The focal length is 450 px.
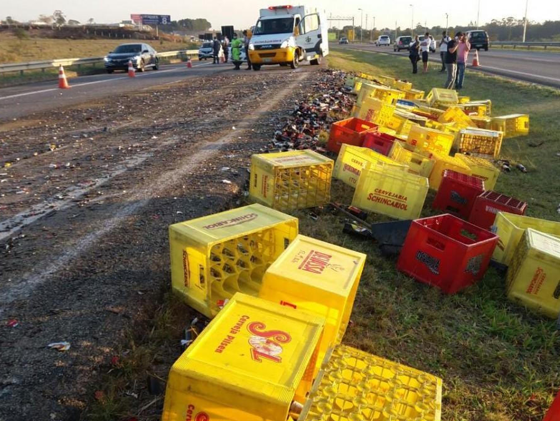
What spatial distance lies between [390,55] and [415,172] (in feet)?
97.6

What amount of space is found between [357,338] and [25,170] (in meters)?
4.85

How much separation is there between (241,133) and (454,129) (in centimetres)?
357

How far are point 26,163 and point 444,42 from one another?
16.1m

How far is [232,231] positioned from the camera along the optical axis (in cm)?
308

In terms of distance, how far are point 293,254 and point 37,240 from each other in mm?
2368

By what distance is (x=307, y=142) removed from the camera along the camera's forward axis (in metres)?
7.30

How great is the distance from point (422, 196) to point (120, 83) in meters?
13.8

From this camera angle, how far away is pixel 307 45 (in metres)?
20.7

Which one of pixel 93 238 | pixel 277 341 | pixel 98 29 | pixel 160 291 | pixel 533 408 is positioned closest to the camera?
pixel 277 341

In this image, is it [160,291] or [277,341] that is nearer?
[277,341]

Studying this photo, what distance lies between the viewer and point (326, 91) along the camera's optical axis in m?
12.6

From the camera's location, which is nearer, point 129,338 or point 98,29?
point 129,338

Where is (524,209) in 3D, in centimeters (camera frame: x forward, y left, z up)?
(473, -257, 1)

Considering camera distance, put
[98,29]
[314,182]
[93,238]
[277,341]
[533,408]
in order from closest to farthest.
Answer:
[277,341] < [533,408] < [93,238] < [314,182] < [98,29]

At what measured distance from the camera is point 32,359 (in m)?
2.50

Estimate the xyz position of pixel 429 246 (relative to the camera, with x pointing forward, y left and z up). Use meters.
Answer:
(3.62, -1.20, -0.29)

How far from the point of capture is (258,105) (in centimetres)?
1053

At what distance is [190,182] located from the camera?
5353 millimetres

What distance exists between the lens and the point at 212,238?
2894 millimetres

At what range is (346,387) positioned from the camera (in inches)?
80.0

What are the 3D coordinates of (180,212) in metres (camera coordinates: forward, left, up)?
(4.52, 0.99, -0.02)

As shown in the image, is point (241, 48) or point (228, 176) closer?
point (228, 176)
